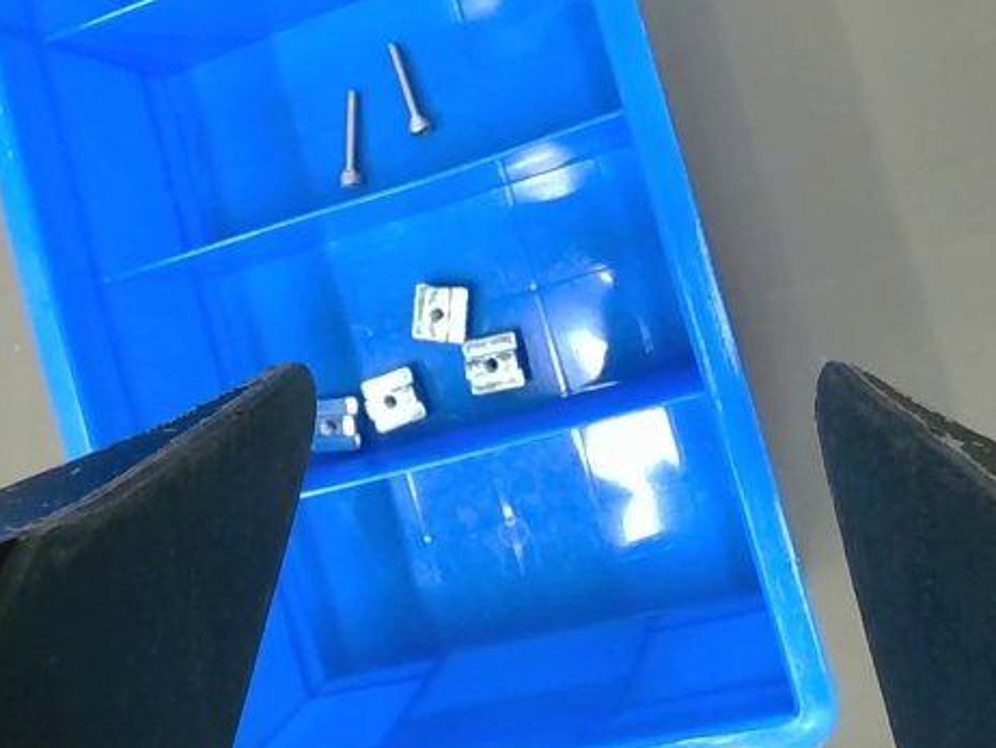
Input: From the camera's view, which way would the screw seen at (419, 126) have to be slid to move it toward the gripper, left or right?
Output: right
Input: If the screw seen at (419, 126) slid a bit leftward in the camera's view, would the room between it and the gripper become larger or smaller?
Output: larger
